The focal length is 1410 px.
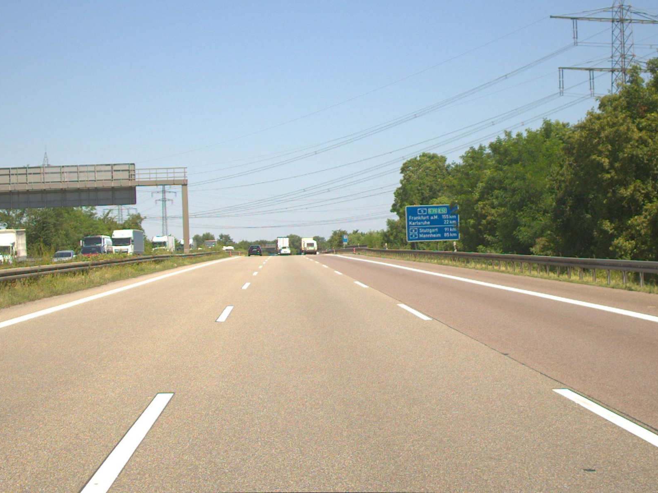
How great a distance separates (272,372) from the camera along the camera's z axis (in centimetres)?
1602

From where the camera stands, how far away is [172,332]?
22.8 metres

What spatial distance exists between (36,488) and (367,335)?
529 inches

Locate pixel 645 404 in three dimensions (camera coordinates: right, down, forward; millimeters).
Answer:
(2815, 1397, 12557)

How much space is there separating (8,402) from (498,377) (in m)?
5.27

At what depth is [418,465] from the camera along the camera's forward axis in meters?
9.39

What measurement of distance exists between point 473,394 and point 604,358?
444 centimetres

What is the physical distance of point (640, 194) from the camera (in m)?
57.1

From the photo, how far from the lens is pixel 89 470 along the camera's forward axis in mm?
9090

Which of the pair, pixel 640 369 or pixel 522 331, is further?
pixel 522 331

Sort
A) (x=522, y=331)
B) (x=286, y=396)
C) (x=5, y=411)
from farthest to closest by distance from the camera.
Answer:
(x=522, y=331) → (x=286, y=396) → (x=5, y=411)

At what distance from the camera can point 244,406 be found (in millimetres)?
12730

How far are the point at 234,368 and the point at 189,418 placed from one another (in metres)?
4.44

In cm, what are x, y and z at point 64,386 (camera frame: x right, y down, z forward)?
(-273, 143, 1453)

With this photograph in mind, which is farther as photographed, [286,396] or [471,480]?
[286,396]

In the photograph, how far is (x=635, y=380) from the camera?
48.2 ft

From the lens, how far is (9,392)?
13936 millimetres

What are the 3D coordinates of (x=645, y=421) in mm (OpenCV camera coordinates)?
(2573, 1419, 11488)

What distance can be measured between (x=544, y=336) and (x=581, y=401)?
332 inches

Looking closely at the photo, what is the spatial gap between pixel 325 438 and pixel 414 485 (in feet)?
7.03

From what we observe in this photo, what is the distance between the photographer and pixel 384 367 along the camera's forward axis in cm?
1657

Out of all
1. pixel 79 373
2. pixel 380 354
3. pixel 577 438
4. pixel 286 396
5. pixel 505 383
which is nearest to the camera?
pixel 577 438

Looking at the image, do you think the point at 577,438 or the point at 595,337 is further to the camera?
the point at 595,337
